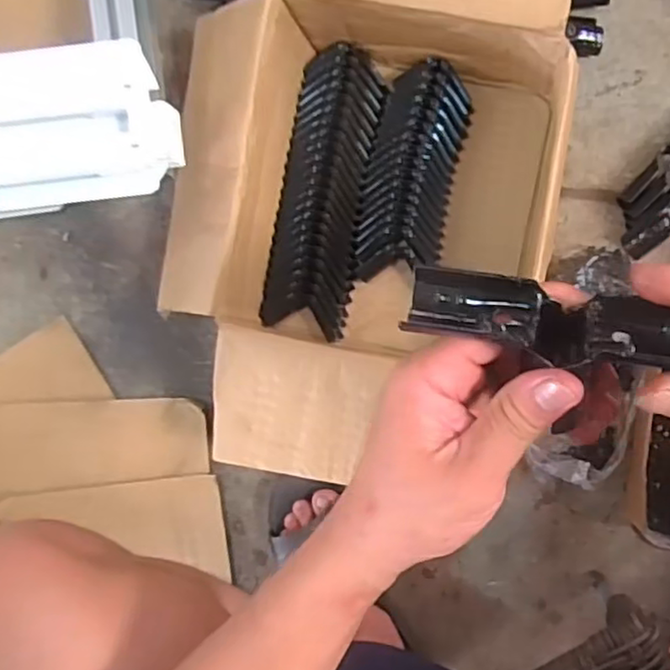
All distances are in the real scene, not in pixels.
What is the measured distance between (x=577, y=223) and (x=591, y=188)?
0.040 meters

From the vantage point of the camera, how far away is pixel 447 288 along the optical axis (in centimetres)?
27.7

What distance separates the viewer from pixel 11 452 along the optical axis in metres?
0.867

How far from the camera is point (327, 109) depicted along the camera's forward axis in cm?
74.6

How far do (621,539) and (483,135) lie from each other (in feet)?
1.563

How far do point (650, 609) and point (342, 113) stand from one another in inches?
25.31

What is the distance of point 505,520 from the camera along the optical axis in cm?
68.1

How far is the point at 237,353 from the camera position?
0.638 m

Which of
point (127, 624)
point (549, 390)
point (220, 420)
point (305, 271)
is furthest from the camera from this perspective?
point (305, 271)

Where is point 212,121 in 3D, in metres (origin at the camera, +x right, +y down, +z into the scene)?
(-0.106, -0.204, 0.708)

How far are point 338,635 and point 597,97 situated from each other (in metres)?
0.638

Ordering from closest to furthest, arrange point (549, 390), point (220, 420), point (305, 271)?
point (549, 390)
point (220, 420)
point (305, 271)

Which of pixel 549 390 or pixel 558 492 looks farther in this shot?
pixel 558 492

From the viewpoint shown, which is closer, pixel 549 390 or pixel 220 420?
pixel 549 390

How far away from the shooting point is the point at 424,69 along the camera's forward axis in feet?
2.367

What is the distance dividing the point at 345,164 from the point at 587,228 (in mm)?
274

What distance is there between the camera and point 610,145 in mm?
694

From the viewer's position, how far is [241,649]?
1.001ft

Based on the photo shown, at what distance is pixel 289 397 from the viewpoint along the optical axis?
65.8 cm

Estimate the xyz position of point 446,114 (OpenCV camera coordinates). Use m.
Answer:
(0.129, -0.236, 0.725)

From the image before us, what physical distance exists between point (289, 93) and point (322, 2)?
0.098 metres

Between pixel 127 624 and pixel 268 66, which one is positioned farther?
pixel 268 66

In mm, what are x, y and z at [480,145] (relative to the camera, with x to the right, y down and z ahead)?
(167, -208, 728)
